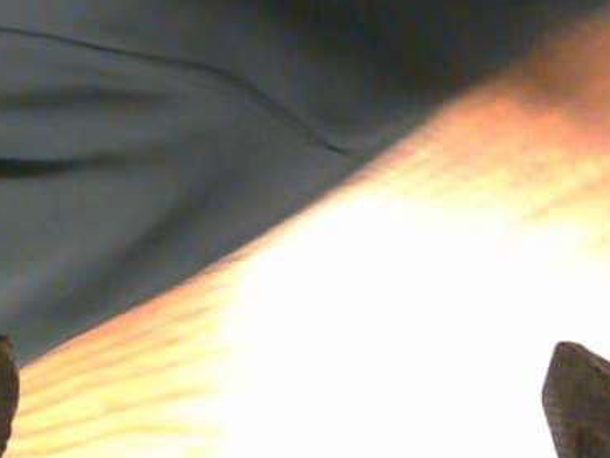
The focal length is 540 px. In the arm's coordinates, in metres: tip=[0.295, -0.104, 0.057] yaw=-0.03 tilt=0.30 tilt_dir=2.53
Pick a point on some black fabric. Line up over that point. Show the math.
Black fabric: at (80, 73)
Spot straight below the gripper: (340, 241)
Error right in the picture ≈ -0.084 m
Error up in the picture ≈ 0.048 m
Picture right, in the arm's axes = (cos(yaw), sin(yaw)) = (cos(-0.03), sin(-0.03)) = (1.000, -0.030)
Picture up, in the arm's axes = (-sin(yaw), cos(yaw)) = (0.030, 1.000)
Move = error right * picture right + error up * picture up = -0.084 * (1.000, -0.030) + 0.048 * (0.030, 1.000) = (-0.083, 0.051) m
New position = tip + move = (0.295, -0.104) + (-0.083, 0.051) = (0.212, -0.053) m
Length of the move = sqrt((-0.083)^2 + 0.051^2) = 0.097 m
Lined up before moving (within 0.02 m)? 0.097 >= 0.02, so no
